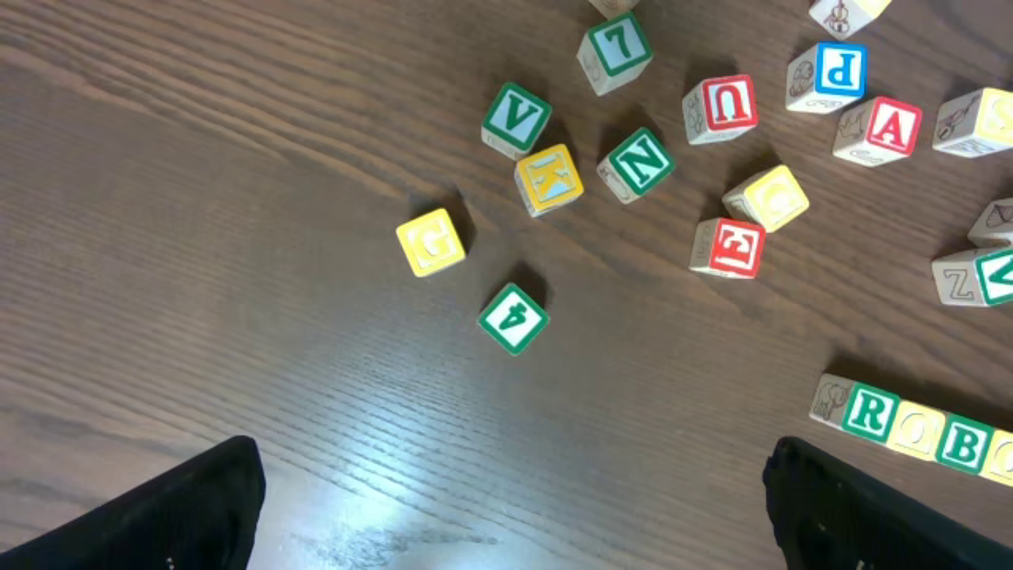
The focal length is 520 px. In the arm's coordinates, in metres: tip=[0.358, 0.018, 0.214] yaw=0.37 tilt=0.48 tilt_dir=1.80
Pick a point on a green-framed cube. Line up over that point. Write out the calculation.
Green-framed cube: pixel (512, 319)
Spot straight below the gripper: (483, 345)
Error right in the picture ~ 0.016 m
Error up in the picture ~ 0.019 m
Picture right, in the arm's axes = (cos(yaw), sin(yaw)) = (cos(0.37), sin(0.37)) = (0.932, 0.362)
Picture up, in the arm's axes = (-sin(yaw), cos(yaw)) = (-0.362, 0.932)
Move = error right * picture right + error up * picture up = 0.016 * (0.932, 0.362) + 0.019 * (-0.362, 0.932) = (0.008, 0.024) m
Target = tip + move = (0.358, 0.018) + (0.008, 0.024) = (0.366, 0.042) m
Length of the move = sqrt(0.008**2 + 0.024**2) = 0.025 m
Lined up before moving (within 0.02 m)? 0.025 >= 0.02, so no
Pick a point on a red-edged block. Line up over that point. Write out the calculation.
Red-edged block: pixel (730, 239)
Spot straight below the gripper: (483, 345)
Error right in the picture ~ 0.140 m
Error up in the picture ~ 0.064 m
Picture right, in the arm's axes = (cos(yaw), sin(yaw)) = (cos(0.37), sin(0.37)) = (0.932, 0.362)
Picture up, in the arm's axes = (-sin(yaw), cos(yaw)) = (-0.362, 0.932)
Move = error right * picture right + error up * picture up = 0.140 * (0.932, 0.362) + 0.064 * (-0.362, 0.932) = (0.107, 0.110) m
Target = tip + move = (0.358, 0.018) + (0.107, 0.110) = (0.465, 0.128) m
Length of the move = sqrt(0.107**2 + 0.110**2) = 0.153 m
Lined up before moving (within 0.02 m)? 0.153 >= 0.02, so no
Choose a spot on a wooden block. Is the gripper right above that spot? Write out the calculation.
Wooden block: pixel (877, 132)
Spot straight below the gripper: (483, 345)
Error right in the picture ~ 0.227 m
Error up in the picture ~ 0.127 m
Picture right, in the arm's axes = (cos(yaw), sin(yaw)) = (cos(0.37), sin(0.37)) = (0.932, 0.362)
Picture up, in the arm's axes = (-sin(yaw), cos(yaw)) = (-0.362, 0.932)
Move = error right * picture right + error up * picture up = 0.227 * (0.932, 0.362) + 0.127 * (-0.362, 0.932) = (0.166, 0.201) m
Target = tip + move = (0.358, 0.018) + (0.166, 0.201) = (0.524, 0.219) m
Length of the move = sqrt(0.166**2 + 0.201**2) = 0.261 m
Lined up (within 0.02 m)? 0.261 >= 0.02, so no
